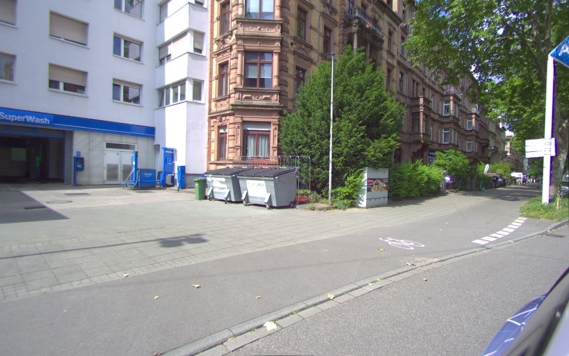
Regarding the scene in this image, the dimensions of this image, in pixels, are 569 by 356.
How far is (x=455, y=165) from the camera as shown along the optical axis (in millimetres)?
28897

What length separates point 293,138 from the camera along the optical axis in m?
11.9

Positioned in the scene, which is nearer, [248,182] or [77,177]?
[248,182]

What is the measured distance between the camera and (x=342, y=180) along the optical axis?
11743 millimetres

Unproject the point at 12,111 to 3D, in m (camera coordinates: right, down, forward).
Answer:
(-13.76, -3.11, 15.12)

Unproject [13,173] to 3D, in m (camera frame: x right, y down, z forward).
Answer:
(-20.58, -0.08, 22.67)

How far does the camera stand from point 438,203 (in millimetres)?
14238

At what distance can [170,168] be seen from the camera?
1848 cm

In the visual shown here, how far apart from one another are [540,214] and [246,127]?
43.1 feet

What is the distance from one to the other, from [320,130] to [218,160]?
8.55 metres

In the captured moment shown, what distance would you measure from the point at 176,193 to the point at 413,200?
39.7ft

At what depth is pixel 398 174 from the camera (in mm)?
13652

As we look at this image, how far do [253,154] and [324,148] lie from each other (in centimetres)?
569

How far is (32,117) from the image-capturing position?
1565 cm

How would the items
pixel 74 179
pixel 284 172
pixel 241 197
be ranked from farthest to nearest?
pixel 74 179 → pixel 241 197 → pixel 284 172

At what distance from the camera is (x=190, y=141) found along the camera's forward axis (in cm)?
1783

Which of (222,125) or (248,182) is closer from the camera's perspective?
(248,182)

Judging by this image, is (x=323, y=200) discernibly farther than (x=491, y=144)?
No

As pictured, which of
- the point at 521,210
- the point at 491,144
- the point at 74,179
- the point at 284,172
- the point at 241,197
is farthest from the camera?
the point at 491,144

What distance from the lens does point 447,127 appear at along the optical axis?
42307 millimetres

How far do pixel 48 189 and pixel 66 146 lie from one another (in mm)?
3471

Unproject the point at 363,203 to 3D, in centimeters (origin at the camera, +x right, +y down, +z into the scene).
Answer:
(325, 108, 1152)

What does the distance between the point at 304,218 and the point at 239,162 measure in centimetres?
770
